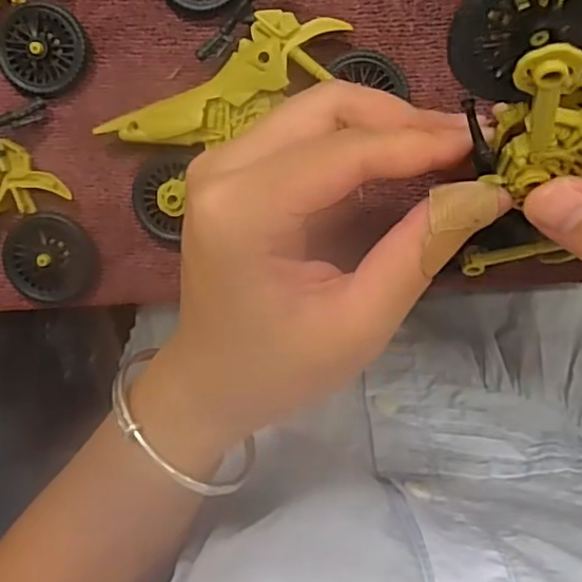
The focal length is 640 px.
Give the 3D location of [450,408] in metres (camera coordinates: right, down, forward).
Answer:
(0.080, 0.055, 0.343)

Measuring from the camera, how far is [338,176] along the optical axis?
16.3 cm

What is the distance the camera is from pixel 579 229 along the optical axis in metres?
0.164

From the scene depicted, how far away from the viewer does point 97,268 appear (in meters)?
0.272

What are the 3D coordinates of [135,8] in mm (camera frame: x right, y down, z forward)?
(-65, -118, 250)

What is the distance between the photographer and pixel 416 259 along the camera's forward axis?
174 mm

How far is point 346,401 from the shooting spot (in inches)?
13.55

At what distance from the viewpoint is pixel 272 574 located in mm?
225

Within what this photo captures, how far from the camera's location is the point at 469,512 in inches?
10.29

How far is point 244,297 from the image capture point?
0.171m

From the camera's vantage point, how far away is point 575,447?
0.335m

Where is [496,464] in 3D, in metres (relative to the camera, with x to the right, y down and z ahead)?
(0.093, 0.074, 0.316)
